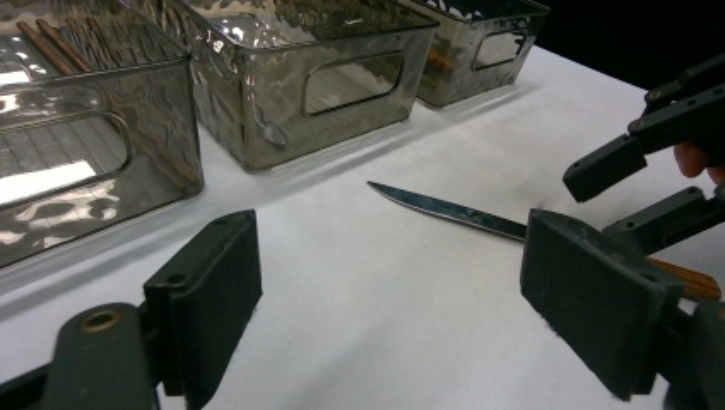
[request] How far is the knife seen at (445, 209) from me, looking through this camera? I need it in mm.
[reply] 230 millimeters
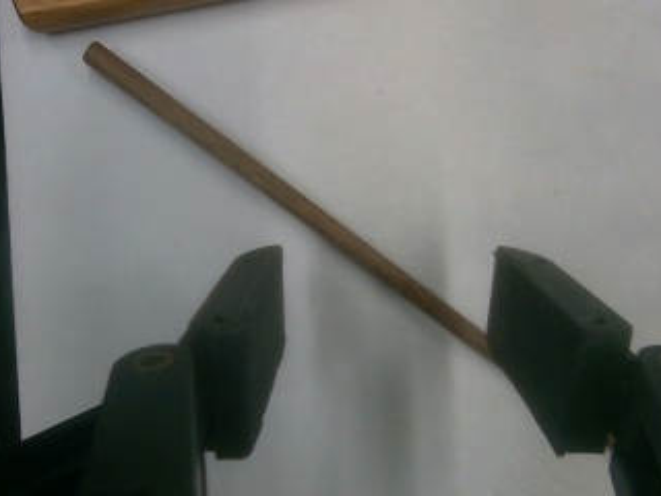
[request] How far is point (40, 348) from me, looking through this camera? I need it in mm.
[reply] 126 millimeters
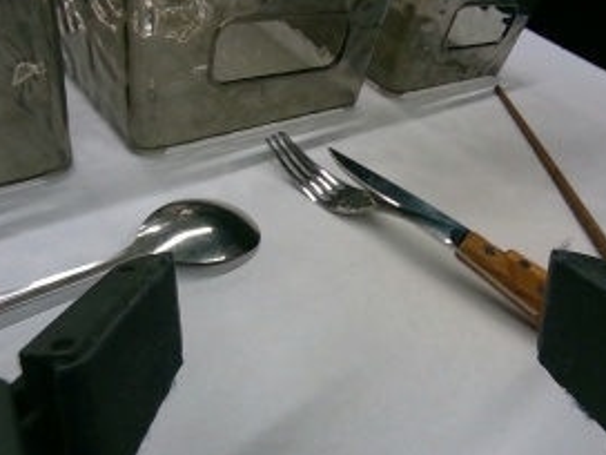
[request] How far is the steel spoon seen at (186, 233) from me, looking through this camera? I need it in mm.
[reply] 196 millimeters
